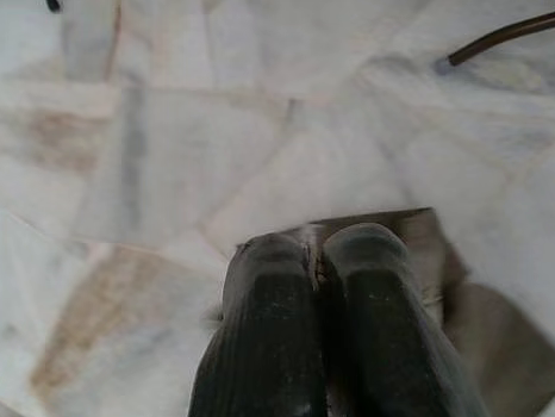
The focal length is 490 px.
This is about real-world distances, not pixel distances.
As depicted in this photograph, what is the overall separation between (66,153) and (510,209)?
2.558ft

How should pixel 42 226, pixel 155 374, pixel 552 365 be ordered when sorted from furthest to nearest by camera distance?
1. pixel 42 226
2. pixel 155 374
3. pixel 552 365

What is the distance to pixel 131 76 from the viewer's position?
0.942 meters

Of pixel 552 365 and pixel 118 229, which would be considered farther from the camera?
pixel 118 229

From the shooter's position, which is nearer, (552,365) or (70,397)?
(552,365)

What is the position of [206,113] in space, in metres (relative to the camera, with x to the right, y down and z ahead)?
(-0.127, -0.170, 0.874)

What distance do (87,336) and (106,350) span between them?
0.045 metres

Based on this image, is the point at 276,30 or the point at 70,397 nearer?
the point at 70,397

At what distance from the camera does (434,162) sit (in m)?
0.757

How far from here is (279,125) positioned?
835 millimetres

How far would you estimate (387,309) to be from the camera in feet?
0.208

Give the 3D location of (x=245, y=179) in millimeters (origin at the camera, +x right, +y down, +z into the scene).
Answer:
(-53, -49, 816)

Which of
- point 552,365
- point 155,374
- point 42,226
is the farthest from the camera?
point 42,226

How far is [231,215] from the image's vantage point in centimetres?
80.0

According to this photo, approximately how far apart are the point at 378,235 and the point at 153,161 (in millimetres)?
824

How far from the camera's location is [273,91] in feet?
2.818

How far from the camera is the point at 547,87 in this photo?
76.8cm

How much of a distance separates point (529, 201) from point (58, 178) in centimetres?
80.4

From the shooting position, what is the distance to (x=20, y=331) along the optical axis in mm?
817

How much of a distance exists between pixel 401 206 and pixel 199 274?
0.337 metres

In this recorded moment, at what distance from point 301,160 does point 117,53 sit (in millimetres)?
459

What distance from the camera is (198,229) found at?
31.67 inches

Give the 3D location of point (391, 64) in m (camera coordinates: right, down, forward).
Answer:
(0.195, -0.245, 0.830)
